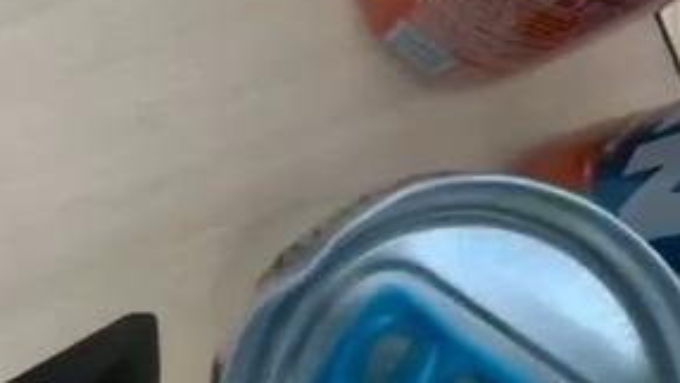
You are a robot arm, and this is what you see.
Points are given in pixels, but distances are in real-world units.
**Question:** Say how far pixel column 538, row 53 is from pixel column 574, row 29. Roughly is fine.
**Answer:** Approximately 2 centimeters.

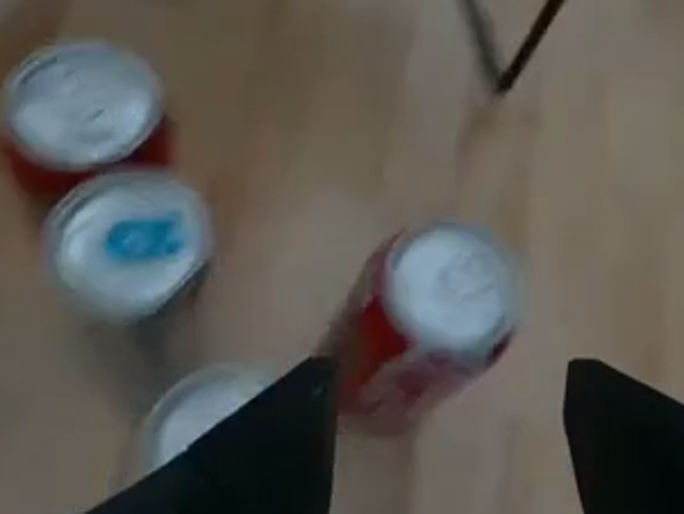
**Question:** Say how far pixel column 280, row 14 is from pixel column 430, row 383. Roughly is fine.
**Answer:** Approximately 29 centimeters.

